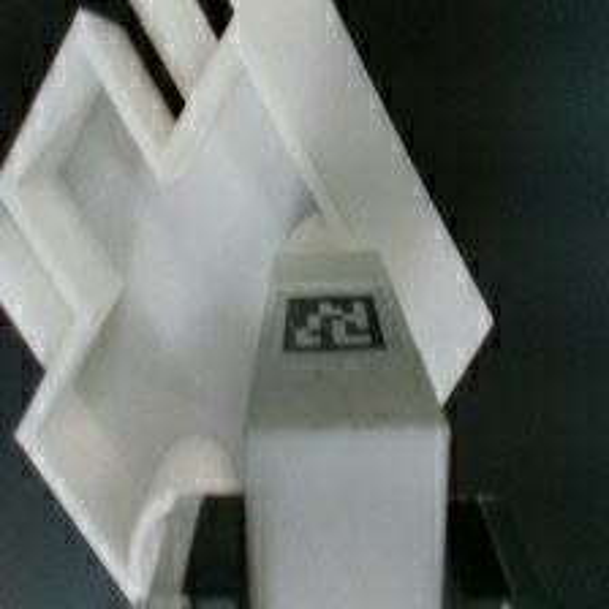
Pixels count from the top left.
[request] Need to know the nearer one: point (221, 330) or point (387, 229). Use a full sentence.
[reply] From the camera's viewpoint, the closer of point (221, 330) and point (387, 229) is point (387, 229).
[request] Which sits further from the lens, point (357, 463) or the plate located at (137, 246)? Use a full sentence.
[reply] Between the plate located at (137, 246) and point (357, 463), the one lying at greater depth is the plate located at (137, 246).
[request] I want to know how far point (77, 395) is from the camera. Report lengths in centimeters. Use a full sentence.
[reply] The distance between the lens and point (77, 395) is 17.6 cm.
